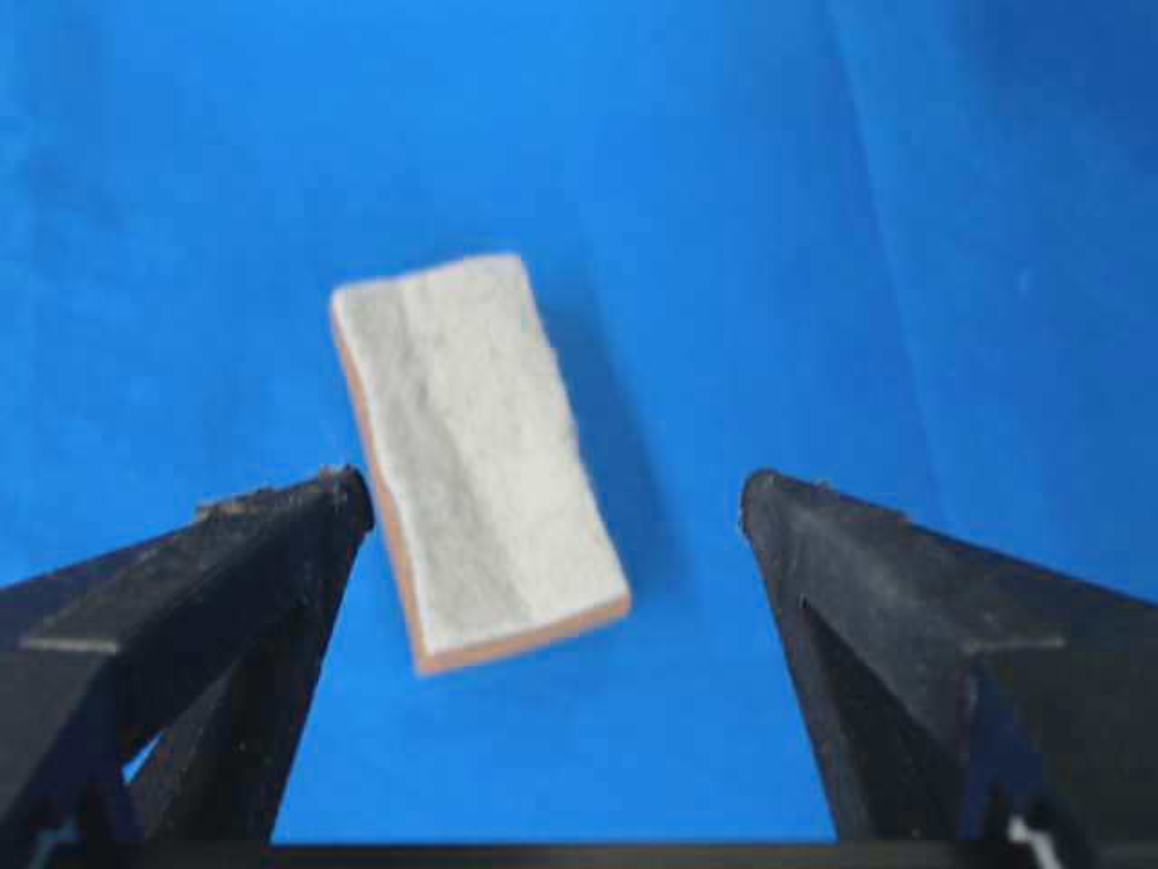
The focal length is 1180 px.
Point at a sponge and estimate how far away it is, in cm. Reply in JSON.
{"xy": [503, 560], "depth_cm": 31.1}
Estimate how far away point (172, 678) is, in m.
0.09
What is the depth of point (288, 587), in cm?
12.2
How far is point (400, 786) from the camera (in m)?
0.31
